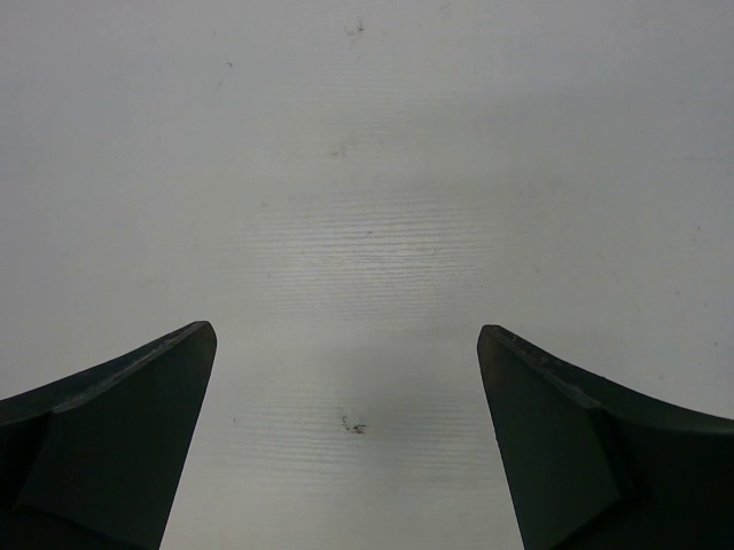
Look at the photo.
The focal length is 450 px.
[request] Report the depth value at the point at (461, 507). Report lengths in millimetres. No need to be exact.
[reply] Approx. 285mm
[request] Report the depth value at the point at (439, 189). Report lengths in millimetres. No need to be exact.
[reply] Approx. 298mm
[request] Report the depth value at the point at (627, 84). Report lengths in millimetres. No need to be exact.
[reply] Approx. 291mm
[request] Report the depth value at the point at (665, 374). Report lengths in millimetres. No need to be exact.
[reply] Approx. 279mm
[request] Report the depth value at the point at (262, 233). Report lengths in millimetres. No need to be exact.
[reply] Approx. 306mm
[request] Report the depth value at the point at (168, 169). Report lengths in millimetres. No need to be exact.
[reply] Approx. 315mm
